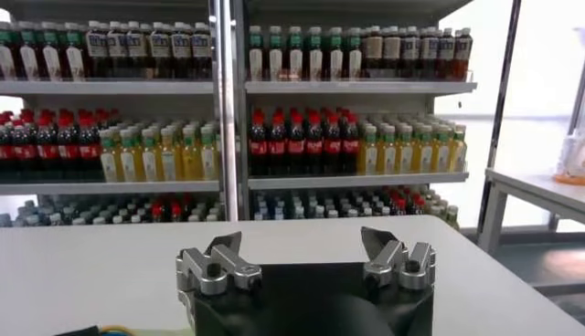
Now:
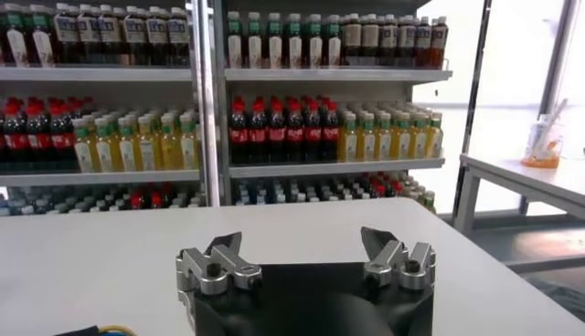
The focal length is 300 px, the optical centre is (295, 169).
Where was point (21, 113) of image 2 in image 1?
[53, 125]
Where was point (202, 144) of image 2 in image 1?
[222, 156]
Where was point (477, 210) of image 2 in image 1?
[503, 226]
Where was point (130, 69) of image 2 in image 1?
[154, 83]
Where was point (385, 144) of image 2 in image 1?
[406, 157]
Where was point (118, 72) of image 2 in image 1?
[143, 85]
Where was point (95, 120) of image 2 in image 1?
[120, 131]
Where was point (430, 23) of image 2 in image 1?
[454, 34]
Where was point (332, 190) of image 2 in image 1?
[351, 203]
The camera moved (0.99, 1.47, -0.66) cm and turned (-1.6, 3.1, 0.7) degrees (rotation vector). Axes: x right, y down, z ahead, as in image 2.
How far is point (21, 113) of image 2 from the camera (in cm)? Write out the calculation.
In image 1: (53, 125)
Lens distortion: small
With the camera's turn undone = (53, 125) rotated by (1.6, -3.1, -0.7) degrees = (23, 117)
Shift in y = 117 - 113 = 4 px, too small to triangulate
Depth: about 103.5 cm
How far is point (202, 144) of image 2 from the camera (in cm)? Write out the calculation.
In image 1: (222, 156)
Lens distortion: small
With the camera's turn undone = (222, 156) rotated by (1.6, -3.1, -0.7) degrees = (204, 148)
Shift in y = 148 - 144 = 4 px, too small to triangulate
Depth: about 99.8 cm
